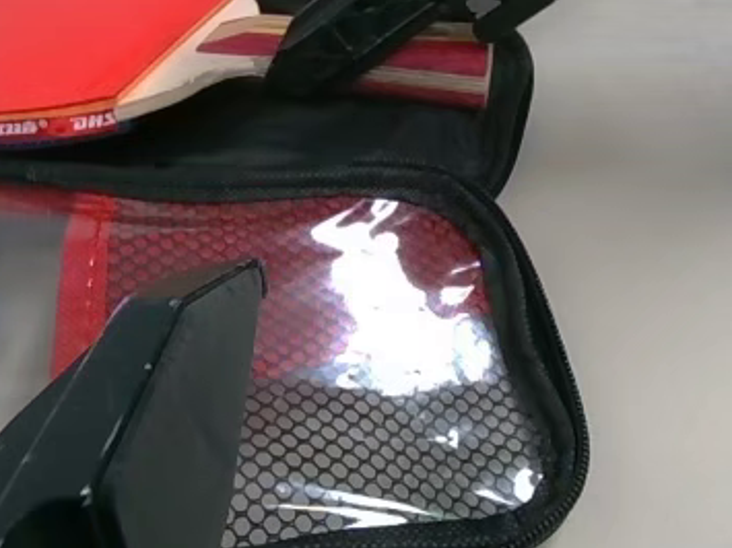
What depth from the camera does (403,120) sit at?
0.908 feet

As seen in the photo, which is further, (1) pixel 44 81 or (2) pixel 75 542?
(1) pixel 44 81

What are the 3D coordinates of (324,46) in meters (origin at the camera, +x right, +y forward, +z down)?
(-0.013, 0.260, -0.074)

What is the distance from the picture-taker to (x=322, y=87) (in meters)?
0.275

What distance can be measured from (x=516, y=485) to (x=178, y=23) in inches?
7.45

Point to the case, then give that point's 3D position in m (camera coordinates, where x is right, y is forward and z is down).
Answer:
[390,336], at (0.007, 0.206, 0.016)

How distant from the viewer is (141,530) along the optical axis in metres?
0.067

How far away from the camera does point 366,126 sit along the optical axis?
0.907 ft

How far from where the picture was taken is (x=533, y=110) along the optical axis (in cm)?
28.9

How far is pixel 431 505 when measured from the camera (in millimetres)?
173

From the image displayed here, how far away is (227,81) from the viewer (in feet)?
0.970

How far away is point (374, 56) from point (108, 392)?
20.9 cm

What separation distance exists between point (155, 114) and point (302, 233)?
9.7cm

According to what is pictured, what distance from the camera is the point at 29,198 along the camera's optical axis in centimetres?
23.4

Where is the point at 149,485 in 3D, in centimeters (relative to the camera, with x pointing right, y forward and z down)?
(-1.7, 6.8, 1.7)

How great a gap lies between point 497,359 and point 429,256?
3.6 centimetres

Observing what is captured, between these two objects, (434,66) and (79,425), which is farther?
(434,66)

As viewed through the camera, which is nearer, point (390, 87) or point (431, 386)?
point (431, 386)
